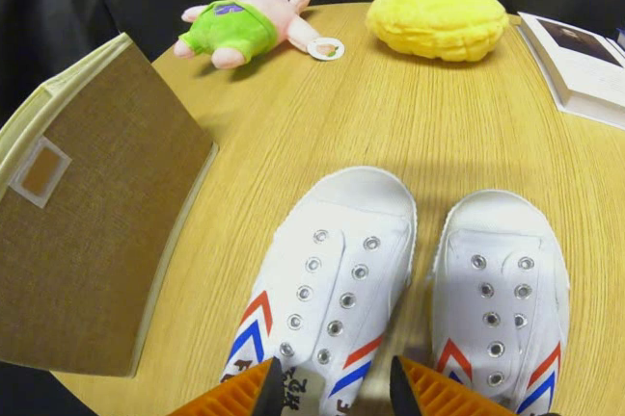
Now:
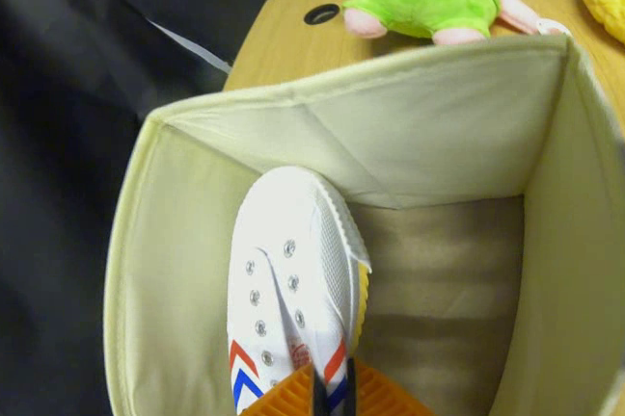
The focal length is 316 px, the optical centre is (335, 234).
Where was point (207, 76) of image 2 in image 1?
hidden
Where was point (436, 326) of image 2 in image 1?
hidden
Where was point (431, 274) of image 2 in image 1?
hidden
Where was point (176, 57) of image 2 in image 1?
hidden
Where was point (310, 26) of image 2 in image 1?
hidden
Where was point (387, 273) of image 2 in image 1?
hidden
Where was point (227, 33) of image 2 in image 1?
hidden
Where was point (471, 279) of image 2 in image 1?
hidden
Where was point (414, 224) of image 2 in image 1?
hidden
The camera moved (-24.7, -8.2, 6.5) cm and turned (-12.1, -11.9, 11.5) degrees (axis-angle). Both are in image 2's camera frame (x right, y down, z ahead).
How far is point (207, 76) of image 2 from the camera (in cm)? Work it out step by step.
Match in image 1: hidden, so can't triangulate
Depth by eye ≈ 79.2 cm
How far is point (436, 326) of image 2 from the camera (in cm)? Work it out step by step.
Match in image 1: hidden, so can't triangulate
Depth by eye ≈ 25.7 cm
